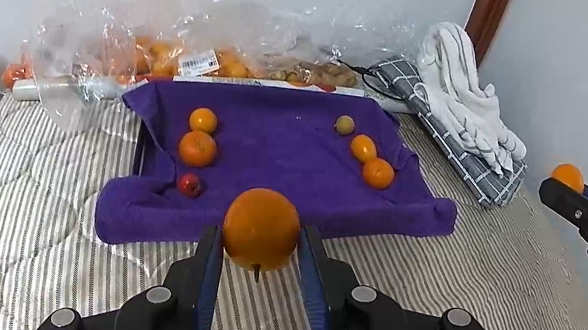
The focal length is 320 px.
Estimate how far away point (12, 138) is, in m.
0.32
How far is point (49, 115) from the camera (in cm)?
36.3
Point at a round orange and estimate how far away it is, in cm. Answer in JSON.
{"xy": [260, 231], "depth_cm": 11.2}
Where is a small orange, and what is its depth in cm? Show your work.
Location: (196, 149)
Edges: (178, 149), (216, 149)
Span in pixels = 216 − 178 = 38 px
Real span ≈ 4.1 cm
Depth = focal length × real span ÷ span in pixels = 320 × 4.1 ÷ 38 = 34.5 cm
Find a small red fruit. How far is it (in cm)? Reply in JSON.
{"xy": [187, 184], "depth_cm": 30.5}
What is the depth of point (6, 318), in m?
0.18
